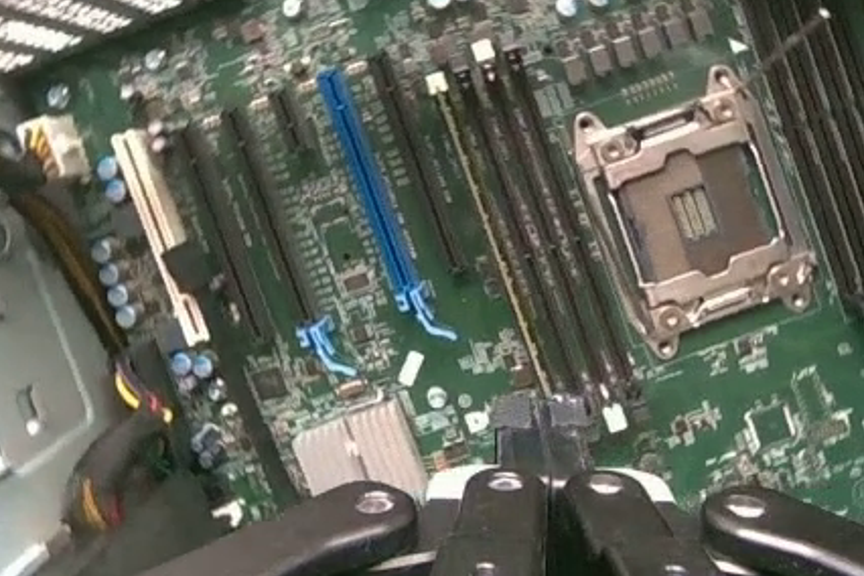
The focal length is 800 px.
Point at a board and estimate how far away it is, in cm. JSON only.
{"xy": [773, 396], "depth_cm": 32.2}
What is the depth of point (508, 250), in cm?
31.8
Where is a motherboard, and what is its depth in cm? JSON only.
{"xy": [566, 145], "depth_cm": 31.8}
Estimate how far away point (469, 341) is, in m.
0.322
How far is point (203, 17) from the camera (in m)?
0.317
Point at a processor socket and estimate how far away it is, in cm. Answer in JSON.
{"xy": [688, 193], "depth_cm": 31.7}
